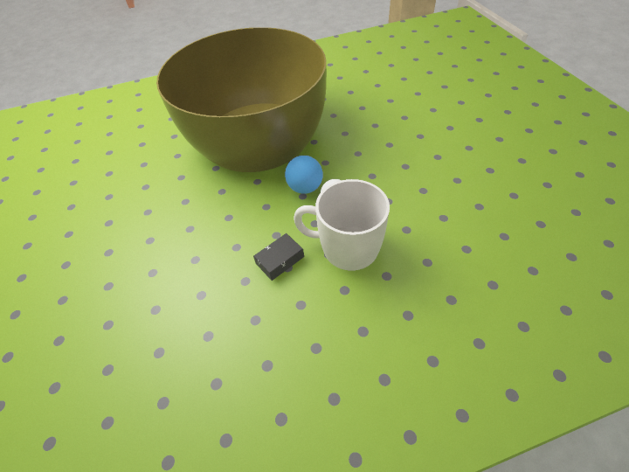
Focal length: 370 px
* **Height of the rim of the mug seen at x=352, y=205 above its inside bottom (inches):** 3.3
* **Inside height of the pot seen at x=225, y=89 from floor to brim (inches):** 5.0
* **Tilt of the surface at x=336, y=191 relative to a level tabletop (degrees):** 90
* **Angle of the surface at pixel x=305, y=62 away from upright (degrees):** 6
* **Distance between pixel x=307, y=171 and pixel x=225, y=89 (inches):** 11.5
